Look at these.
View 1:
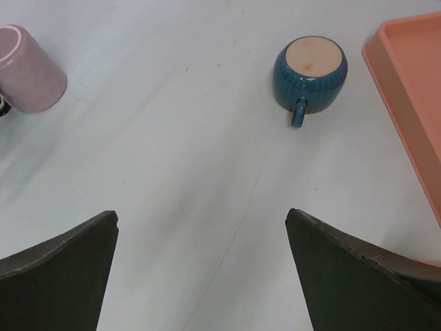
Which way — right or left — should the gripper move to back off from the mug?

left

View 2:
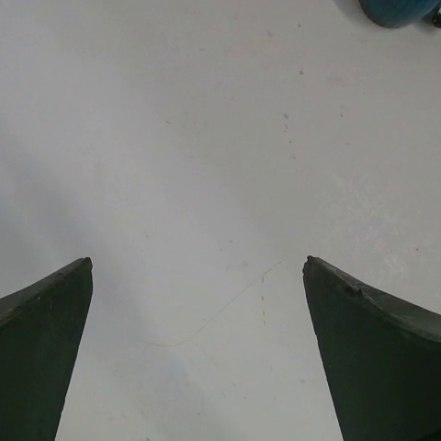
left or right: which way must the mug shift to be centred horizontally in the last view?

left

